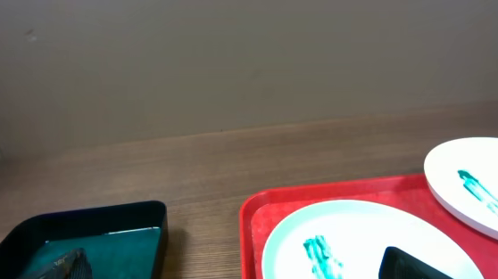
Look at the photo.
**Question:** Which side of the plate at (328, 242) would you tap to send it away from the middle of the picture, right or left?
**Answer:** left

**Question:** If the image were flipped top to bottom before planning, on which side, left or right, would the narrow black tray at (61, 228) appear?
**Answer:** left

